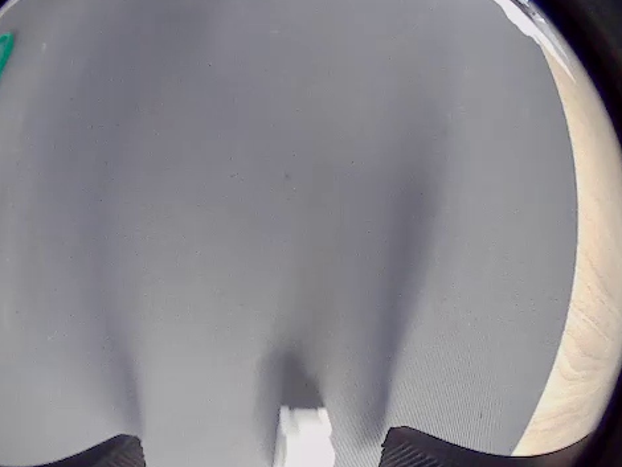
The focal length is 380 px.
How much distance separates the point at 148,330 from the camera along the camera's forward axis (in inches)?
3.24

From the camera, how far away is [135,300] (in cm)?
8.2

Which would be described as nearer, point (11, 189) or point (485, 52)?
point (11, 189)

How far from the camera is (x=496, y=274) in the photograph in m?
0.095

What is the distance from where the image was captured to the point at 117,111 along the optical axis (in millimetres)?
85

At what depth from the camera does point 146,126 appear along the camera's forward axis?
0.086 metres

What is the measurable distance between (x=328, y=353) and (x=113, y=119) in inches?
3.31

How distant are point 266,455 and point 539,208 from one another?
0.383 feet

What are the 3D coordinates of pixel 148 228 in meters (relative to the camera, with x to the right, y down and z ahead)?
(-0.039, -0.002, 0.084)

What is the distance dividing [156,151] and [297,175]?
0.117ft

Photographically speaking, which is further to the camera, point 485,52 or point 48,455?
point 485,52

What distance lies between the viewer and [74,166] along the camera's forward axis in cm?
8.2

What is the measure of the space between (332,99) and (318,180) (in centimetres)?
2.3

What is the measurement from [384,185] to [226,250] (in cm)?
4.2

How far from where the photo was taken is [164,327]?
8.3 cm

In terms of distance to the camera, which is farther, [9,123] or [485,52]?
[485,52]

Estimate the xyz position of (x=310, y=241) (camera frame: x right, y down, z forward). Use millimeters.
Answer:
(0, 2, 89)

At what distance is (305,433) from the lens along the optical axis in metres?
0.067

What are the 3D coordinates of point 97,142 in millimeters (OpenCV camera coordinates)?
(-57, -26, 84)

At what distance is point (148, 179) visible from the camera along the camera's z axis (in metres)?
0.085

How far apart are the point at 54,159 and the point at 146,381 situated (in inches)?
2.71
